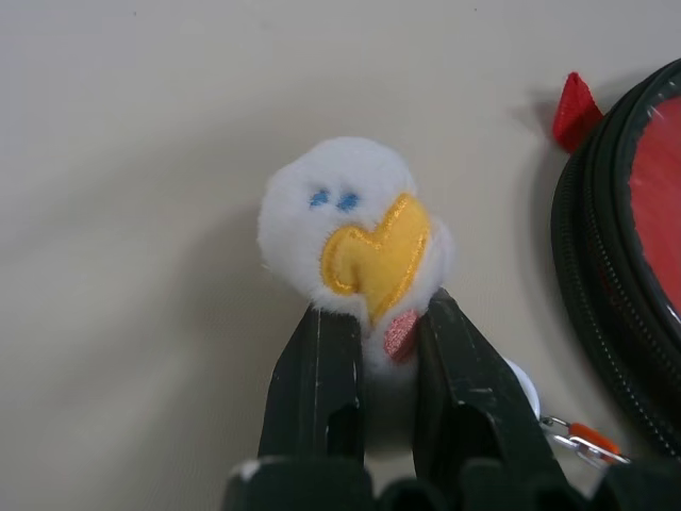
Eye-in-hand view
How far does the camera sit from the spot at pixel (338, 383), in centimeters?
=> Measured from the camera, the spot at pixel (338, 383) is 6.1cm away.
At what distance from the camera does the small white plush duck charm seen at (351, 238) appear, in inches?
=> Along the camera's viewing axis, the small white plush duck charm seen at (351, 238) is 2.9in out.
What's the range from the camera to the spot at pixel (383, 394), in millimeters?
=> The spot at pixel (383, 394) is at a depth of 72mm.
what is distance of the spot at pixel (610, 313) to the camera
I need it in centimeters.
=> The spot at pixel (610, 313) lies at roughly 11.3cm from the camera.
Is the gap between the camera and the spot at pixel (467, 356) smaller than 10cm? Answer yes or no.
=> yes
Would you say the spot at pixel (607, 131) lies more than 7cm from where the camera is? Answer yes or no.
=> yes
